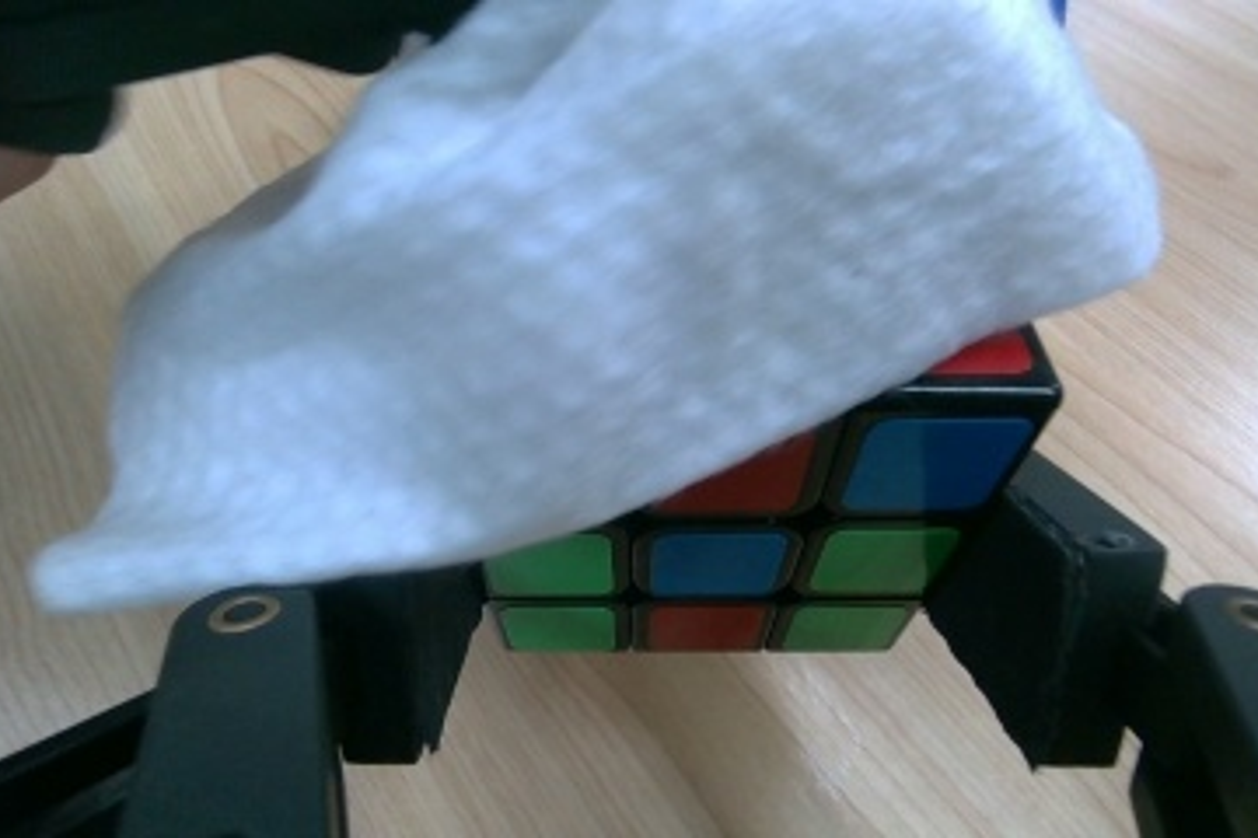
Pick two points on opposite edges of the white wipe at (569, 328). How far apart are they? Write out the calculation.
Physical size ≈ 4.6 cm
Opposite edges: (439, 46), (648, 500)
Apparent size = √((648 - 439)² + (500 - 46)²) = 500 px
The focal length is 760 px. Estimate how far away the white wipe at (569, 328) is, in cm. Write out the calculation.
Distance = focal length · physical size / apparent size = 760 · 4.6 / 500 = 7.0 cm
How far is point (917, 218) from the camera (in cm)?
6.5
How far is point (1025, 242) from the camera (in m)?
0.066
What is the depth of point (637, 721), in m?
0.137
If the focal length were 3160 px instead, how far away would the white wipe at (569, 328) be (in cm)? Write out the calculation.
Distance = focal length · physical size / apparent size = 3160 · 4.6 / 500 = 29.1 cm
